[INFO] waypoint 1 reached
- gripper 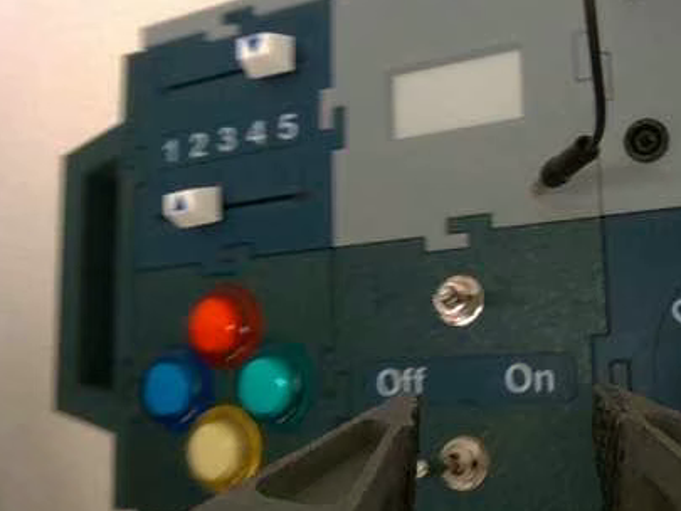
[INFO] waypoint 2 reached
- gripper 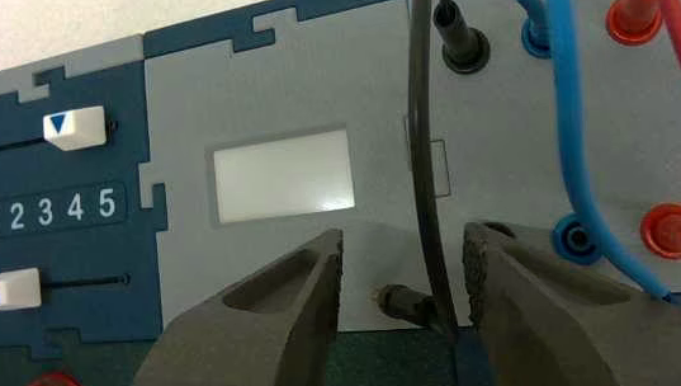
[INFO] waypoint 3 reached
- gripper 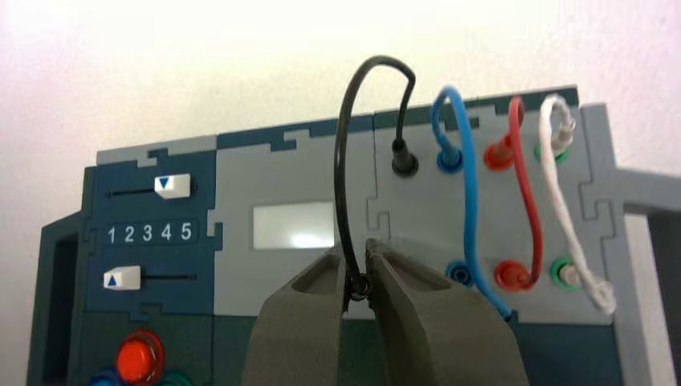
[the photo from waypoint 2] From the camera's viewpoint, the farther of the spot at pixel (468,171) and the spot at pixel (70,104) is the spot at pixel (70,104).
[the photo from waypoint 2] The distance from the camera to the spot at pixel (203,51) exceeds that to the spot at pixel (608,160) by 4.8 cm.
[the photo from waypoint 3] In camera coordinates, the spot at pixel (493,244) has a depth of 16.5 cm.
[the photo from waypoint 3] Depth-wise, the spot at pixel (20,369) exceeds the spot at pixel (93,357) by 12.7 cm.
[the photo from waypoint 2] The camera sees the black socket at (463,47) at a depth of 14.3 cm.
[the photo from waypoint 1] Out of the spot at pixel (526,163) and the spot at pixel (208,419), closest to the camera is the spot at pixel (526,163).
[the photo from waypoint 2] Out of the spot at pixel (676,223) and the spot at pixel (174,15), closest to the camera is the spot at pixel (676,223).
